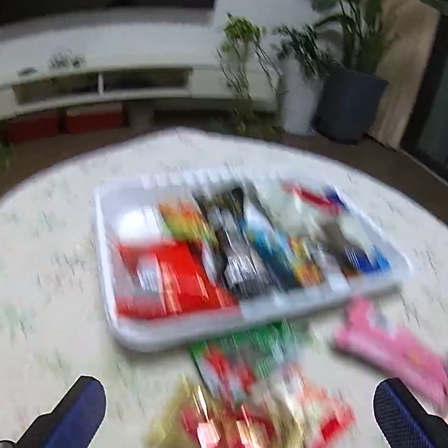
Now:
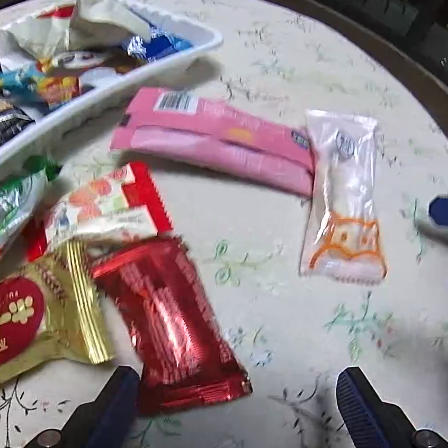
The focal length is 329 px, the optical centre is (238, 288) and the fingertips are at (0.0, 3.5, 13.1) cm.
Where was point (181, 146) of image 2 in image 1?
[377, 355]
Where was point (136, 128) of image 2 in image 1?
[352, 332]
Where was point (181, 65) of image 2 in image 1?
[386, 288]
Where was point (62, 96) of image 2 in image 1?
[309, 282]
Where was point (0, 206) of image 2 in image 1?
[253, 347]
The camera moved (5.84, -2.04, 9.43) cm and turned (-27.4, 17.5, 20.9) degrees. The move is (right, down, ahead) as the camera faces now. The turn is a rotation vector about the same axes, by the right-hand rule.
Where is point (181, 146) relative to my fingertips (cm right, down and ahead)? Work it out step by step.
In image 1: (377, 355)
Lens distortion: too large to triangulate
Estimated depth ≈ 17.1 cm
Right of the camera ≈ -3.2 cm
Down from the camera ≈ -8.0 cm
Offset = (right, down, depth) - fingertips = (-3.2, -8.0, 17.1) - (0.0, 3.5, 13.1) = (-3.2, -11.5, 4.0) cm
If I closed now, would that point be between the fingertips? no
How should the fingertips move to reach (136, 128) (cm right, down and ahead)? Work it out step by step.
In image 1: (352, 332)
Lens distortion: too large to triangulate
Estimated depth ≈ 17.0 cm
Right of the camera ≈ -6.0 cm
Down from the camera ≈ -9.4 cm
Offset = (right, down, depth) - fingertips = (-6.0, -9.4, 17.0) - (0.0, 3.5, 13.1) = (-6.0, -12.9, 3.9) cm
If I closed now, would that point be between the fingertips? no
